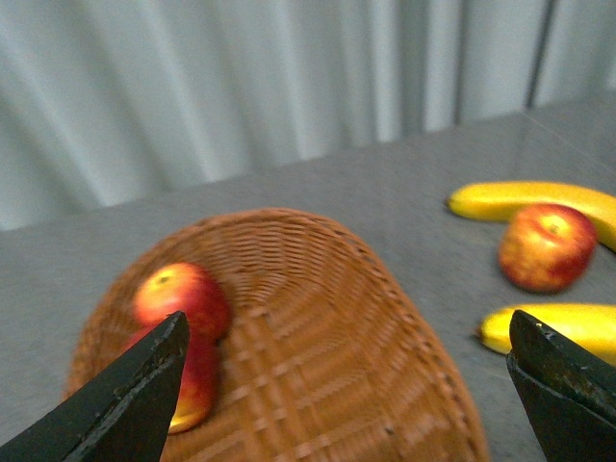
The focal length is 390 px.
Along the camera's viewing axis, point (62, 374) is 14.0 in out.
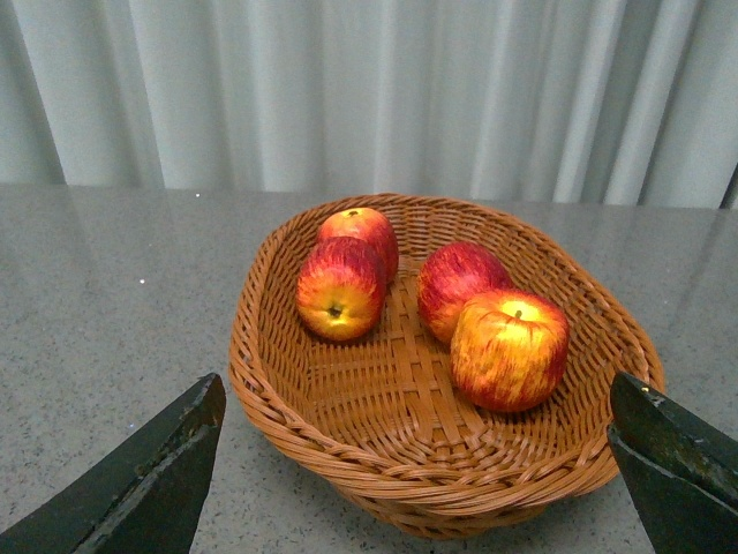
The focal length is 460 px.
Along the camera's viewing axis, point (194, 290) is 16.8 in out.
